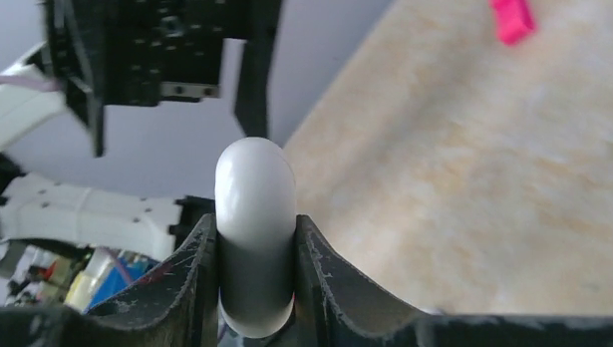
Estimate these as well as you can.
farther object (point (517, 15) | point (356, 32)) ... Point (356, 32)
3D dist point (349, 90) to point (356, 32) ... 144 millimetres
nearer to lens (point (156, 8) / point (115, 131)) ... Point (156, 8)
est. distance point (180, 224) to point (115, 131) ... 355 millimetres
